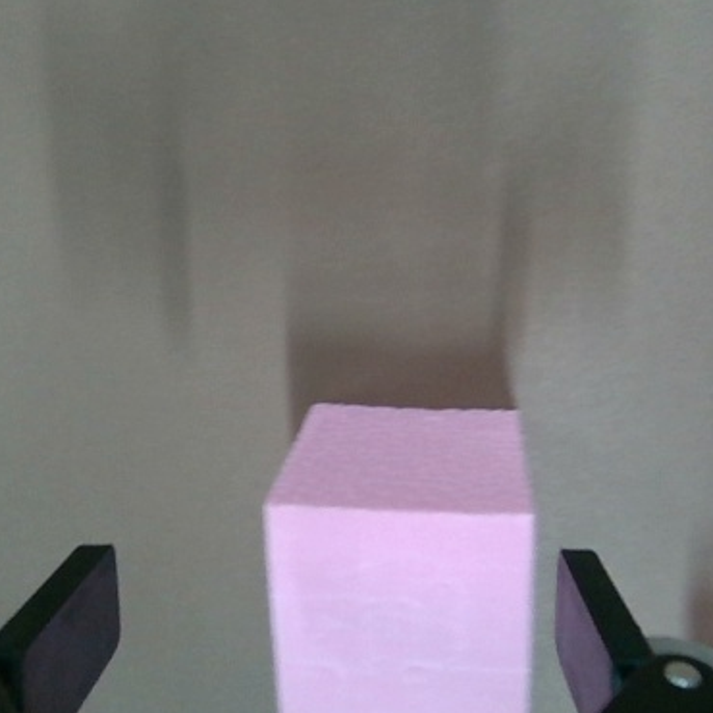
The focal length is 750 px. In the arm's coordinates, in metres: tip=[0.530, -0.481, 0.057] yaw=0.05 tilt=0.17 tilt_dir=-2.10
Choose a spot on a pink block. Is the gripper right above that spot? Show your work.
Pink block: pixel (401, 527)
Going straight down, the gripper lands at: (339, 582)
Error right in the image ≈ 0.015 m
Error up in the image ≈ 0.013 m
Image right, in the arm's axes = (cos(yaw), sin(yaw)) = (cos(0.05), sin(0.05)) = (0.999, 0.050)
Image up, in the arm's axes = (-sin(yaw), cos(yaw)) = (-0.050, 0.999)
Move = error right · image right + error up · image up = 0.015 · (0.999, 0.050) + 0.013 · (-0.050, 0.999) = (0.014, 0.014) m
Target = tip + move = (0.530, -0.481) + (0.014, 0.014) = (0.544, -0.467) m
Distance to move = √(0.014² + 0.014²) = 0.01980 m
Lined up (within 0.02 m)? 0.01980 < 0.02, so yes
